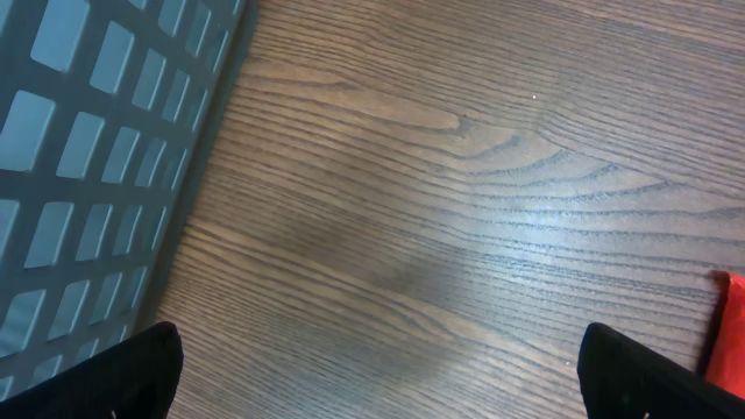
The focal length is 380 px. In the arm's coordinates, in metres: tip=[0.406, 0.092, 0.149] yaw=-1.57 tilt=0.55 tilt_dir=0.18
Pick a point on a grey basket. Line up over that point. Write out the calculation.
Grey basket: at (120, 68)
Spot straight below the gripper: (398, 280)
Gap right in the picture ~ -0.106 m
Gap up in the picture ~ 0.094 m
Picture right, in the arm's axes = (cos(yaw), sin(yaw)) = (cos(-1.57), sin(-1.57)) = (0.001, -1.000)
Picture up, in the arm's axes = (-sin(yaw), cos(yaw)) = (1.000, 0.001)
Move = gap right * picture right + gap up * picture up = -0.106 * (0.001, -1.000) + 0.094 * (1.000, 0.001) = (0.094, 0.106) m
Goal = tip + move = (0.406, 0.092) + (0.094, 0.106) = (0.500, 0.198) m
Length of the move = sqrt(0.094**2 + 0.106**2) = 0.142 m
Lined up already (within 0.02 m)? 0.142 >= 0.02, so no
